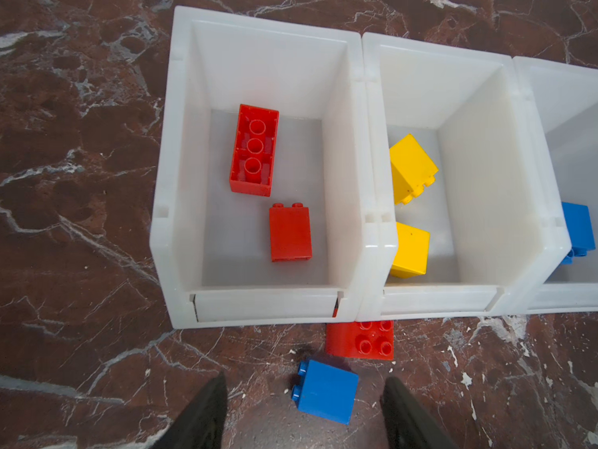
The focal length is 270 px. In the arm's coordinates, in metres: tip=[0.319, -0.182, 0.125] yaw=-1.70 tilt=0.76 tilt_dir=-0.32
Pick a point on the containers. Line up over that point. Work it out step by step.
Containers: pixel (267, 305)
Spot straight below the gripper: (274, 354)
Gap right in the image ≈ -0.009 m
Gap up in the image ≈ 0.032 m
Image right, in the arm's axes = (cos(yaw), sin(yaw)) = (cos(-1.70), sin(-1.70)) = (-0.129, -0.992)
Image up, in the arm's axes = (-sin(yaw), cos(yaw)) = (0.992, -0.129)
Move = gap right × image right + gap up × image up = -0.009 × (-0.129, -0.992) + 0.032 × (0.992, -0.129) = (0.033, 0.005) m
Goal = tip + move = (0.319, -0.182) + (0.033, 0.005) = (0.352, -0.177) m
Distance to move = √(0.033² + 0.005²) = 0.033 m
Already lined up (within 0.02 m)? 0.033 ≥ 0.02, so no
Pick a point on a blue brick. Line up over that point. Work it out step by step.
Blue brick: pixel (327, 392)
Spot straight below the gripper: (274, 354)
Gap right in the image ≈ 0.036 m
Gap up in the image ≈ -0.023 m
Image right, in the arm's axes = (cos(yaw), sin(yaw)) = (cos(-1.70), sin(-1.70)) = (-0.129, -0.992)
Image up, in the arm's axes = (-sin(yaw), cos(yaw)) = (0.992, -0.129)
Move = gap right × image right + gap up × image up = 0.036 × (-0.129, -0.992) + (-0.023) × (0.992, -0.129) = (-0.027, -0.033) m
Goal = tip + move = (0.319, -0.182) + (-0.027, -0.033) = (0.292, -0.215) m
Distance to move = √((-0.027)² + (-0.033)²) = 0.043 m
Already lined up (within 0.02 m)? 0.043 ≥ 0.02, so no
